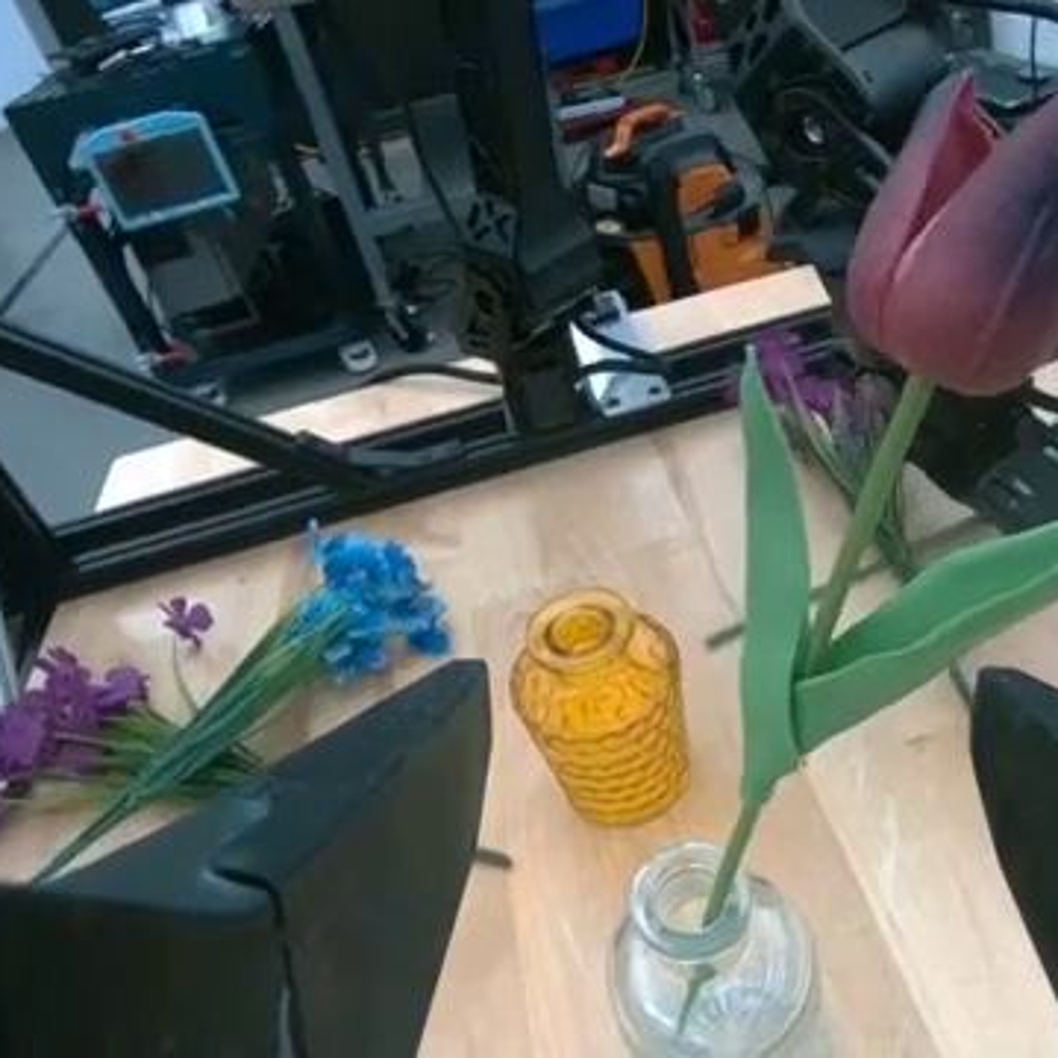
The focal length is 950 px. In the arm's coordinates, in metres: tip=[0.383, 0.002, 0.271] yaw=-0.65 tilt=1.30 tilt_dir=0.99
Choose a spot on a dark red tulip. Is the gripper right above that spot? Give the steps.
Dark red tulip: pixel (980, 218)
Going straight down, the gripper lands: below the picture
Offset right in the picture ≈ 0.041 m
Offset up in the picture ≈ 0.049 m
Picture right, in the arm's axes = (cos(yaw), sin(yaw)) = (cos(-0.65), sin(-0.65)) = (0.796, -0.605)
Picture up, in the arm's axes = (-sin(yaw), cos(yaw)) = (0.605, 0.796)
Move = offset right × picture right + offset up × picture up = 0.041 × (0.796, -0.605) + 0.049 × (0.605, 0.796) = (0.062, 0.014) m
New position = tip + move = (0.383, 0.002) + (0.062, 0.014) = (0.445, 0.016) m
Length of the move = √(0.062² + 0.014²) = 0.064 m
Lined up (within 0.02 m)? 0.064 ≥ 0.02, so no
